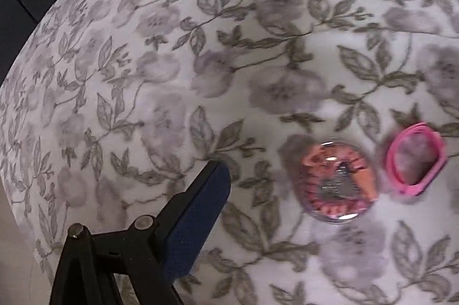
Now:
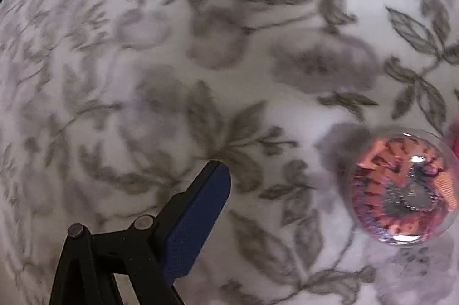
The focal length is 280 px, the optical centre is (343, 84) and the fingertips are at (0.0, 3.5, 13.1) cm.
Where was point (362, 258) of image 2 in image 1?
[309, 234]
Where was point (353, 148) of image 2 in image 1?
[302, 152]
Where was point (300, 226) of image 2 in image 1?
[264, 208]
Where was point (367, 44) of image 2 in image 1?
[319, 75]
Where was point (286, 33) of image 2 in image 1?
[260, 70]
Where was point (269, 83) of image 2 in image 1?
[246, 107]
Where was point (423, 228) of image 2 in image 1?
[348, 212]
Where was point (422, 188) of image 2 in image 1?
[347, 181]
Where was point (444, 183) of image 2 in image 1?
[364, 178]
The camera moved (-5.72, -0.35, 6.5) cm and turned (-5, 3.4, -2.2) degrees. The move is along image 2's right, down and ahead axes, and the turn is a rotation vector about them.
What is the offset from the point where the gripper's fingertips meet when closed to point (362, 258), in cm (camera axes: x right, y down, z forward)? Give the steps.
Same point in image 1: (309, 234)
Lens distortion: too large to triangulate
Depth by eye: about 15.0 cm
Right of the camera: about 1.1 cm
Down from the camera: about 10.8 cm
From the fingertips = (right, down, depth) - fingertips = (1.1, 10.8, 15.0) - (0.0, 3.5, 13.1) = (1.1, 7.3, 1.9) cm
Between the fingers? no
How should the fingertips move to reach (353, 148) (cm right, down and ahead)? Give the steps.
Same point in image 1: (302, 152)
Lens distortion: small
With the camera's turn undone = (302, 152) rotated by (5, -3.4, 2.2) degrees = (284, 125)
Disparity in x = 284 - 353 = -69 px
Pixels from centre = 284 - 343 = -59 px
Depth = (focal length * move right - pixels from centre * move ahead) / disparity = (280 * (-5.72) - (-59) * 6.5) / (-69) = (-1601.6 - (-383.5)) / (-69) = -1218.1 / (-69) = 17.7 cm
Right of the camera = (x - centre x) * depth / focal length = (353 - 343) * 17.7 / 280 = 0.6 cm
Down from the camera = (y - centre y) * depth / focal length = (148 - 84) * 17.7 / 280 = 4.0 cm
From the fingertips = (right, down, depth) - fingertips = (0.6, 4.0, 17.7) - (0.0, 3.5, 13.1) = (0.6, 0.5, 4.6) cm
Between the fingers? no
